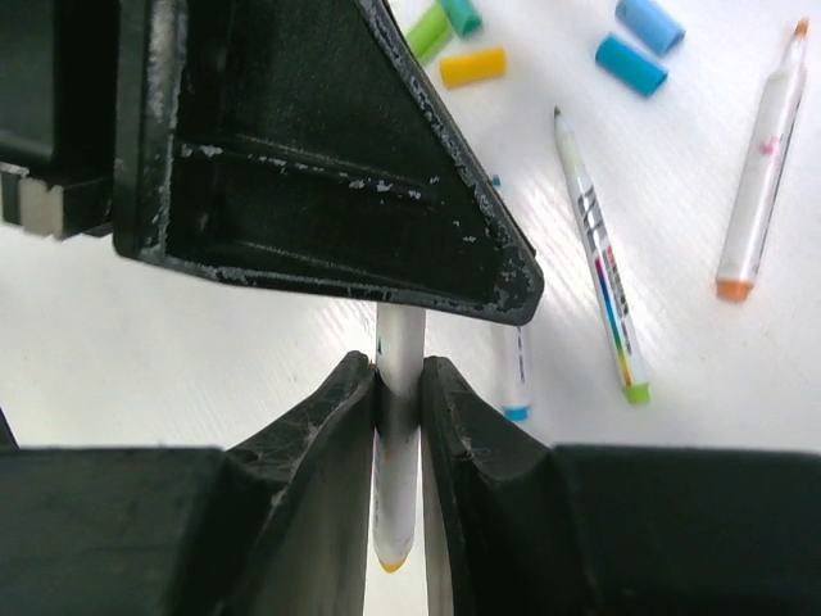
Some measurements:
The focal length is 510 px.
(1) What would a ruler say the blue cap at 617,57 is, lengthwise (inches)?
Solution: 1.2in
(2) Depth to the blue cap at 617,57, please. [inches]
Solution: 8.4in
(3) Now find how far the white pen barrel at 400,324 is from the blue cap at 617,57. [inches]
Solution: 6.6in
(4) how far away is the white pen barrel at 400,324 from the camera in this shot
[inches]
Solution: 5.1in
